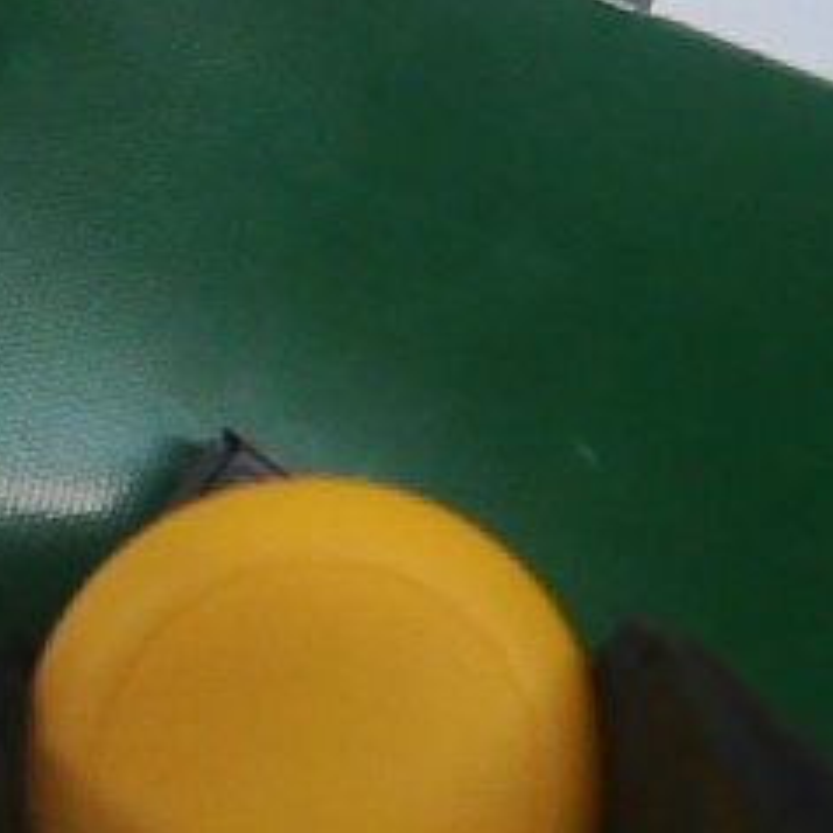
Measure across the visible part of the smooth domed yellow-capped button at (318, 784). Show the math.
True size ~ 4.0 cm
Opposite edges: (29, 784), (596, 784)
Apparent size = 596 - 29 = 567 px
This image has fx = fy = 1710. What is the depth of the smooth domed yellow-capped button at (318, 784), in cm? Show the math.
Depth = focal length * true size / apparent size = 1710 * 4.0 / 567 = 12.1 cm
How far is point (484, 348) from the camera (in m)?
0.20
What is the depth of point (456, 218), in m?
0.20
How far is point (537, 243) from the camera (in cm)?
20.1
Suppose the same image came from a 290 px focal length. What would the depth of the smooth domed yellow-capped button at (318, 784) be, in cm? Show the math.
Depth = focal length * true size / apparent size = 290 * 4.0 / 567 = 2.0 cm
